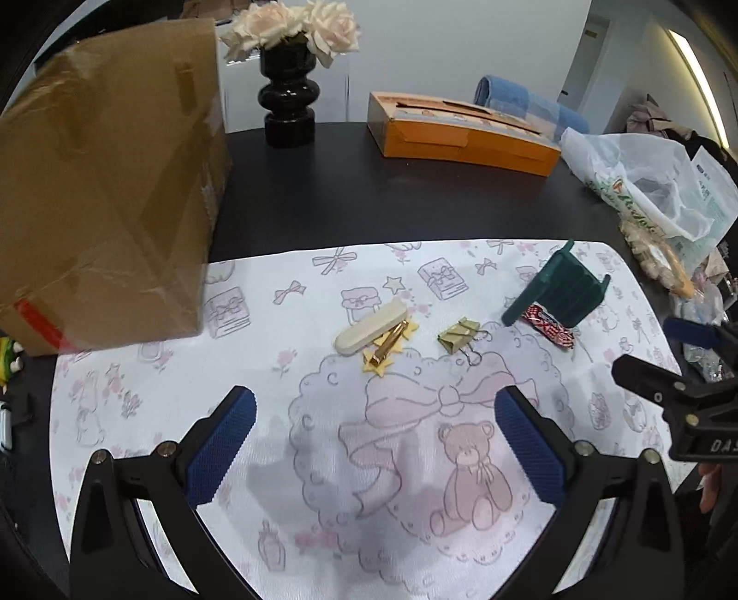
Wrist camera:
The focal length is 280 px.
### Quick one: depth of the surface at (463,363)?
8.3 inches.

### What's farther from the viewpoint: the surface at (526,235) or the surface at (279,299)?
The surface at (526,235).

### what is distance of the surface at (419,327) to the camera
8.8 inches.

